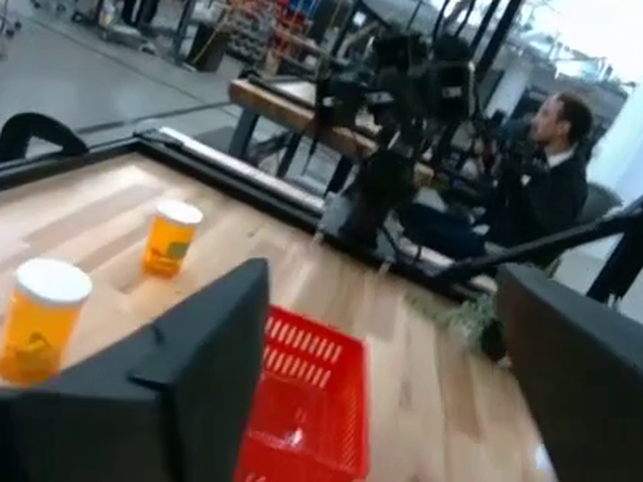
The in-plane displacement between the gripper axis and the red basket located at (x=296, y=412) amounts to 4.9 cm to the left and 24.7 cm down.
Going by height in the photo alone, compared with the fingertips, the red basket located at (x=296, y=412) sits lower.
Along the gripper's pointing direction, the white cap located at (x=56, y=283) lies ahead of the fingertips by 19.2 cm.
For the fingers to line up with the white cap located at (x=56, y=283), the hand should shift 19.4 cm to the left.
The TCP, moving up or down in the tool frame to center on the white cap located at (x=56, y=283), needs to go 10.7 cm down.
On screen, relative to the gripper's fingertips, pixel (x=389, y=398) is lower.
